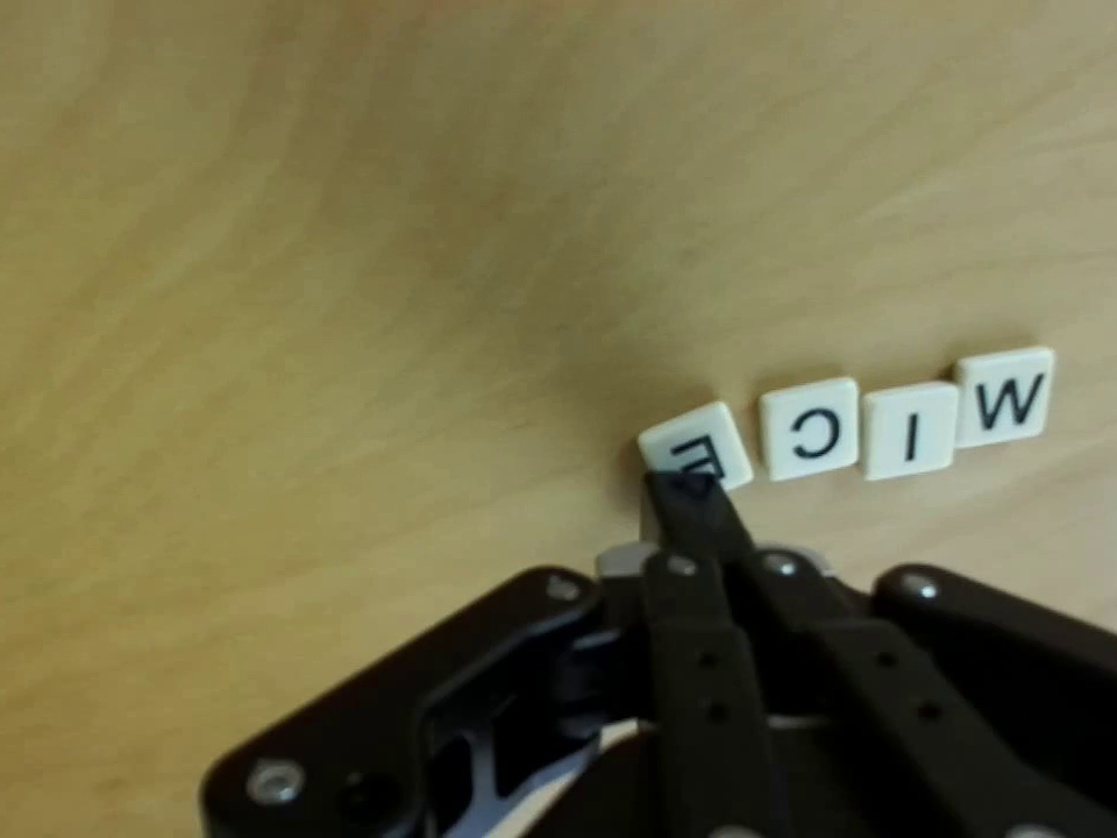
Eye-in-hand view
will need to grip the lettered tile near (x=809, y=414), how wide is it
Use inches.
About 0.7 in.
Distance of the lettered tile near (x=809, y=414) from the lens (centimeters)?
I'd say 16.5 cm.
